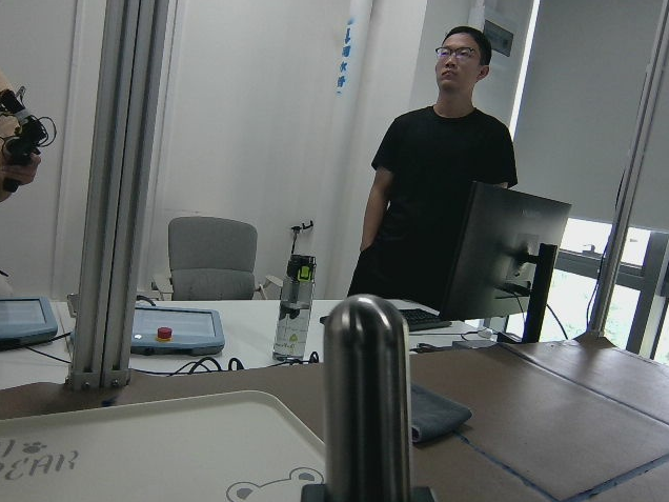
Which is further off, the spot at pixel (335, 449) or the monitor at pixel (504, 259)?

monitor at pixel (504, 259)

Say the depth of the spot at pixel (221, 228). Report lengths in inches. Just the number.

93.4

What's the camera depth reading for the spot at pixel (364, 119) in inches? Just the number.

103.6

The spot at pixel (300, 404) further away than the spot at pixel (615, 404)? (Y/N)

N

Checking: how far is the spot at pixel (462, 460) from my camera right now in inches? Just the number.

22.9

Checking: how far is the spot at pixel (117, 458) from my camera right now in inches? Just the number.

18.7

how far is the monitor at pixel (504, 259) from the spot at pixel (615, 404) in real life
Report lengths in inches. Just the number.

17.4

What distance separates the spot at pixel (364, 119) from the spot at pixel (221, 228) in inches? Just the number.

37.9

